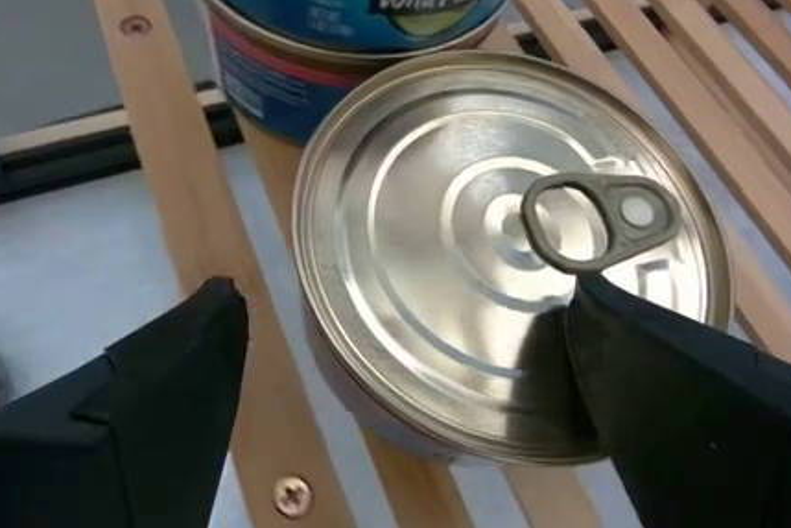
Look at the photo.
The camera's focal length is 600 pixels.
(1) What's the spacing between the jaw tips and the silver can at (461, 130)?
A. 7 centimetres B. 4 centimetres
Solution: B
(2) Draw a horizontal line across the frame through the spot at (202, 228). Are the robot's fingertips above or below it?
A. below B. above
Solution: A
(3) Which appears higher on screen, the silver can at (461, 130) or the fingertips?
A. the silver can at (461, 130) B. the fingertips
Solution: A
